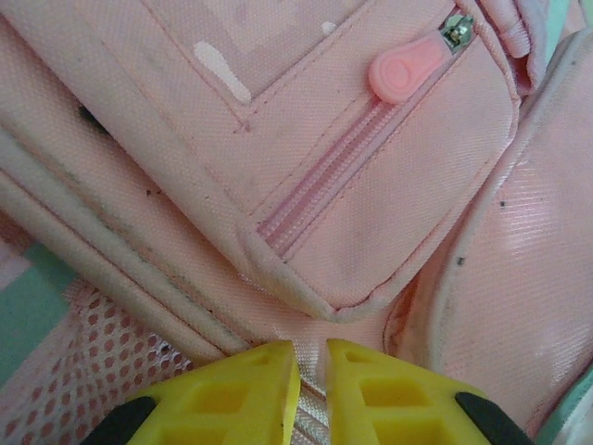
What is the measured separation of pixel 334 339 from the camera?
87 millimetres

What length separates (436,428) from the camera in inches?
2.28

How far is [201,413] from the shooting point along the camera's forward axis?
0.204 feet

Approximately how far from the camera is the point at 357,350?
0.268 ft

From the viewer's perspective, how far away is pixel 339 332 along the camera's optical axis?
0.099m

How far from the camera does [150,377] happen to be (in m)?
0.078

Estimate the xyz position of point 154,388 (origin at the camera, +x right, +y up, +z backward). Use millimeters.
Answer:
(-26, -31, -67)

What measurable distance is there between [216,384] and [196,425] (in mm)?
12

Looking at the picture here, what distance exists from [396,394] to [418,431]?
0.012 meters

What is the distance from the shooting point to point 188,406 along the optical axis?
0.063 m

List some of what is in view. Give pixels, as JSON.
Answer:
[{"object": "bag", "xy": [320, 409]}]

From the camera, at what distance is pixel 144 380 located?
78 millimetres

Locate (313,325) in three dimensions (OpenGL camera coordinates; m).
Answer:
(0.004, -0.027, -0.094)

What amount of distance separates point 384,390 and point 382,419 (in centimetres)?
1.4
